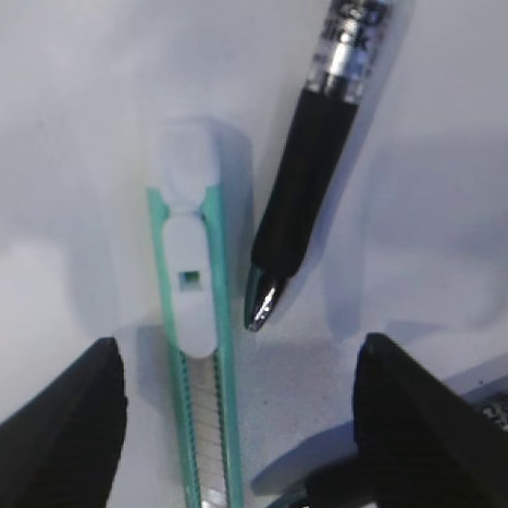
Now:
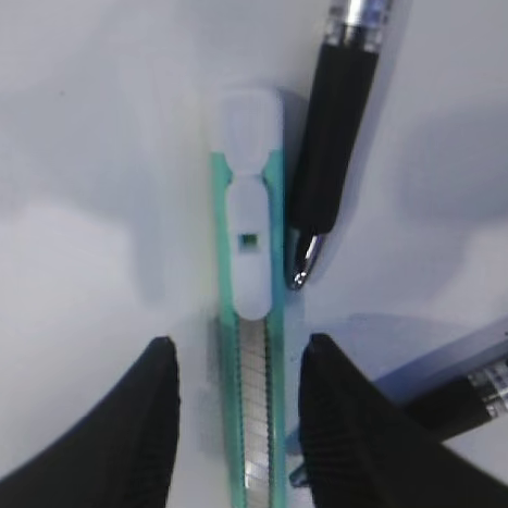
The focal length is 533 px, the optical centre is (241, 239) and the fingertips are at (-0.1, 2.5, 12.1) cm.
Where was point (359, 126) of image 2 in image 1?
[334, 172]
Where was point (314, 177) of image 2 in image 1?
[283, 220]
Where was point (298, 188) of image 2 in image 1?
[265, 229]
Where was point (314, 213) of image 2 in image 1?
[280, 254]
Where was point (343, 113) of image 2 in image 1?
[319, 159]
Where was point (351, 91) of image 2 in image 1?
[329, 139]
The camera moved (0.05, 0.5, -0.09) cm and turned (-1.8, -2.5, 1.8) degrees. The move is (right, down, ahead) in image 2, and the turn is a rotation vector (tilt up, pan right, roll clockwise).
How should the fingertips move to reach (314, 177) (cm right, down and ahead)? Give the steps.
Same point in image 1: (283, 220)
Lens distortion: small
Without the rotation = (283, 220) rotated by (1.8, 2.5, -1.8) degrees = (306, 201)
Parallax in y = 201 - 177 = 24 px
Pixels from centre = 201 - 239 = -38 px
Depth = (focal length * move down - pixels from centre * move ahead) / parallax = (533 * 0.5 - (-38) * (-0.09)) / 24 = (266.5 - 3.42) / 24 = 263.08 / 24 = 11.0 cm
Right of the camera = (x - centre x) * depth / focal length = (314 - 241) * 11.0 / 533 = 1.5 cm
Down from the camera = (y - centre y) * depth / focal length = (177 - 239) * 11.0 / 533 = -1.3 cm
Offset = (right, down, depth) - fingertips = (1.5, -1.3, 11.0) - (-0.1, 2.5, 12.1) = (1.6, -3.8, -1.1) cm
Would the fingertips close on that exact spot? no
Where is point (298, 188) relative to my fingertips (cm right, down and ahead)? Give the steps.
Same point in image 1: (265, 229)
Lens distortion: small
Without the rotation = (265, 229) rotated by (1.8, 2.5, -1.8) degrees = (288, 211)
Parallax in y = 211 - 188 = 23 px
Pixels from centre = 211 - 239 = -28 px
Depth = (focal length * move down - pixels from centre * move ahead) / parallax = (533 * 0.5 - (-28) * (-0.09)) / 23 = (266.5 - 2.52) / 23 = 263.98 / 23 = 11.5 cm
Right of the camera = (x - centre x) * depth / focal length = (298 - 241) * 11.5 / 533 = 1.2 cm
Down from the camera = (y - centre y) * depth / focal length = (188 - 239) * 11.5 / 533 = -1.1 cm
Offset = (right, down, depth) - fingertips = (1.2, -1.1, 11.5) - (-0.1, 2.5, 12.1) = (1.3, -3.6, -0.6) cm
Would the fingertips close on that exact spot? no
